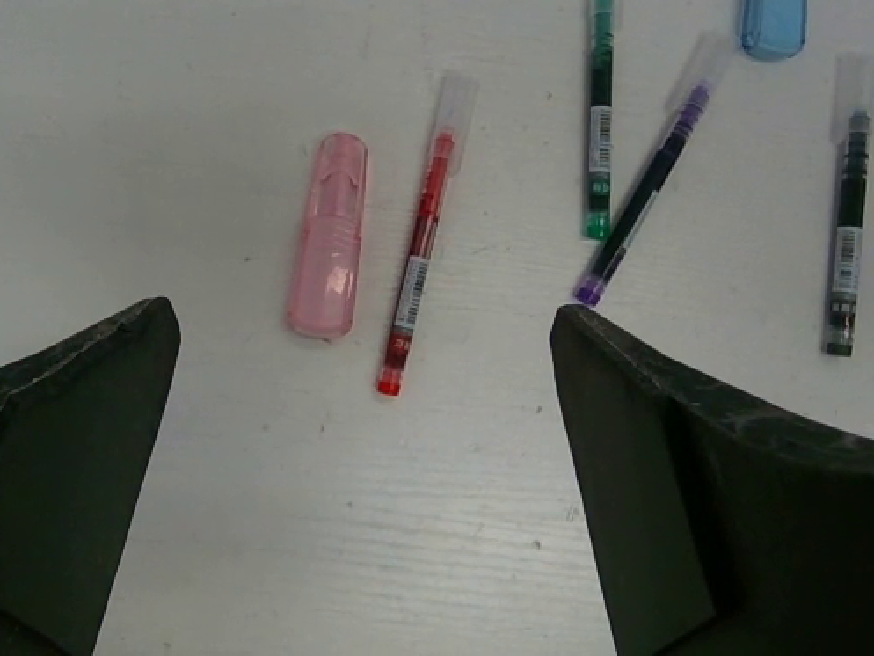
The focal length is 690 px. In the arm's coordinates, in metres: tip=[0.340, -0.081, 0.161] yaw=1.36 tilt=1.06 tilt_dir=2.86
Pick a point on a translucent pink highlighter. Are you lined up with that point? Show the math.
Translucent pink highlighter: pixel (322, 294)
Where the gripper would land if lowered vertically: (336, 338)
Error right in the image: about -0.006 m
Error up in the image: about 0.017 m
Image right, in the arm's axes = (cos(yaw), sin(yaw)) = (cos(1.36), sin(1.36)) = (0.209, 0.978)
Image up, in the arm's axes = (-sin(yaw), cos(yaw)) = (-0.978, 0.209)
Move = error right * image right + error up * image up = -0.006 * (0.209, 0.978) + 0.017 * (-0.978, 0.209) = (-0.018, -0.002) m
Target = tip + move = (0.340, -0.081) + (-0.018, -0.002) = (0.322, -0.083) m
Length of the move = sqrt((-0.018)^2 + (-0.002)^2) = 0.018 m
Lined up (within 0.02 m)? 0.018 < 0.02, so yes
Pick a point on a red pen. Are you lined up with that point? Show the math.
Red pen: pixel (459, 88)
Where the gripper would land if lowered vertically: (336, 338)
Error right in the image: about 0.052 m
Error up in the image: about 0.108 m
Image right, in the arm's axes = (cos(yaw), sin(yaw)) = (cos(1.36), sin(1.36)) = (0.209, 0.978)
Image up, in the arm's axes = (-sin(yaw), cos(yaw)) = (-0.978, 0.209)
Move = error right * image right + error up * image up = 0.052 * (0.209, 0.978) + 0.108 * (-0.978, 0.209) = (-0.095, 0.073) m
Target = tip + move = (0.340, -0.081) + (-0.095, 0.073) = (0.245, -0.008) m
Length of the move = sqrt((-0.095)^2 + 0.073^2) = 0.120 m
Lined up (within 0.02 m)? 0.120 >= 0.02, so no
